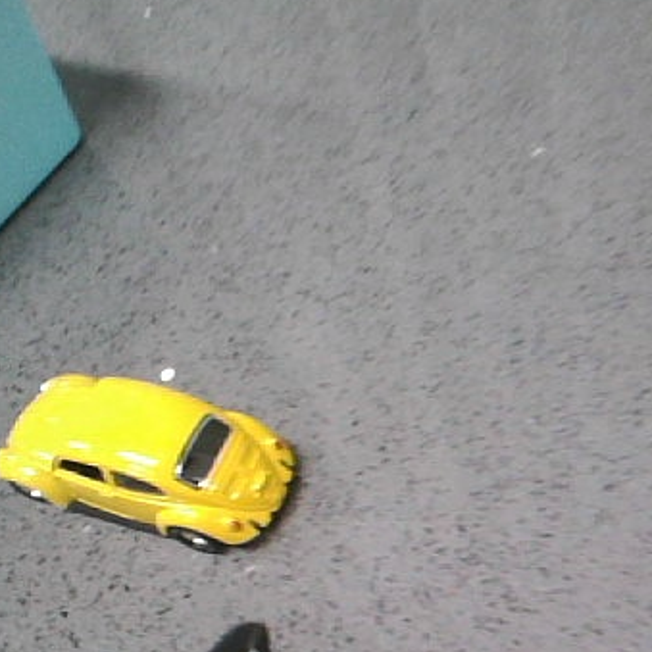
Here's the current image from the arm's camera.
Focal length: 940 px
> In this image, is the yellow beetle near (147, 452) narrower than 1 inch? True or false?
False
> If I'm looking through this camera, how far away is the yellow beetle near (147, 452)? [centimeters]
The yellow beetle near (147, 452) sits about 31.0 centimeters away.
